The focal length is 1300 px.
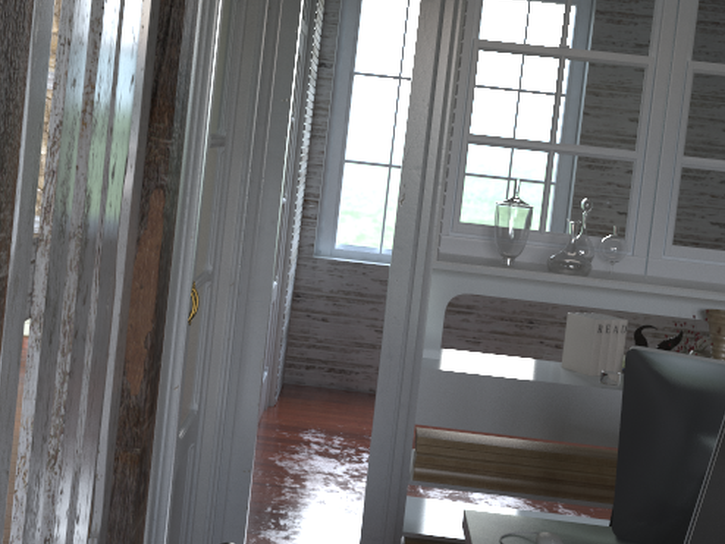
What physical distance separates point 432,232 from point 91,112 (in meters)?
2.27

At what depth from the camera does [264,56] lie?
4126 millimetres

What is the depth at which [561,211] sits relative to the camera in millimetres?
4548

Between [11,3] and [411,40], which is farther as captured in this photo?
[411,40]

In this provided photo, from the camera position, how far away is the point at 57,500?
2.11 metres

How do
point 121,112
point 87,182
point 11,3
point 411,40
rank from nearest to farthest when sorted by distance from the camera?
point 11,3 < point 87,182 < point 121,112 < point 411,40

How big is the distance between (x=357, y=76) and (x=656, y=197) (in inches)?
149

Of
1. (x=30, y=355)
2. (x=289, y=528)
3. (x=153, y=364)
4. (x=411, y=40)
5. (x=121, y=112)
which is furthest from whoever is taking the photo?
(x=411, y=40)

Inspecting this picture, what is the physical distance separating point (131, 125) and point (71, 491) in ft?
2.25

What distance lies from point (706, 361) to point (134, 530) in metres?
1.21

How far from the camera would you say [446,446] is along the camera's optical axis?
14.1ft

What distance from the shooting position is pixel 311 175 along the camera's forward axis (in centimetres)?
794

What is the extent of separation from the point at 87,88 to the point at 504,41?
267cm

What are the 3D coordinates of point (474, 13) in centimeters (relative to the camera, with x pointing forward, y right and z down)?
(447, 39, -89)

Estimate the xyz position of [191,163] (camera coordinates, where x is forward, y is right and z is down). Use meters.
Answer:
(2.87, -0.38, -0.24)

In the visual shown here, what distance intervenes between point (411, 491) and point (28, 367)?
4239 mm

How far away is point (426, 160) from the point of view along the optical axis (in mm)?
4164

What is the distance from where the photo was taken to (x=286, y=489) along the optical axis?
227 inches

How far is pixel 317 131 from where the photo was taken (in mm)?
7917

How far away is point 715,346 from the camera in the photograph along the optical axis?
4.31 metres

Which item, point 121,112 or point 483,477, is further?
point 483,477

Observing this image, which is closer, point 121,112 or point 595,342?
point 121,112

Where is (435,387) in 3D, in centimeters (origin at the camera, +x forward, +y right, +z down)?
(426, 23, 37)
